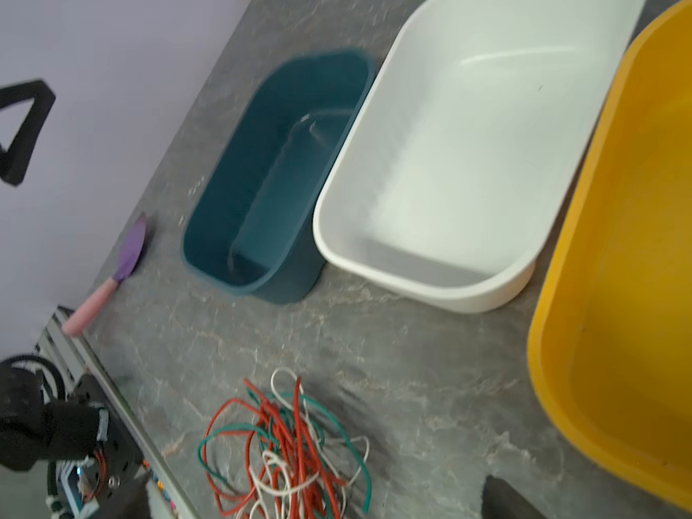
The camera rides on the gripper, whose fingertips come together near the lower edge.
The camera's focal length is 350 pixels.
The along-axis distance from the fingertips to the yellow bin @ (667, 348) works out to 9 cm.
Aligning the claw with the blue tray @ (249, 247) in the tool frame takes 7 cm to the left and 5 cm down.
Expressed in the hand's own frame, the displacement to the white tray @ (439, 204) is 11 cm to the right, 2 cm up and 24 cm forward.
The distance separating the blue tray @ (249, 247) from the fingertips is 34 cm.
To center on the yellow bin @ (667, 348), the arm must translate right.
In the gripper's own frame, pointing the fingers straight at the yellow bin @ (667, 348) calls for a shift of 19 cm to the right and 2 cm down.
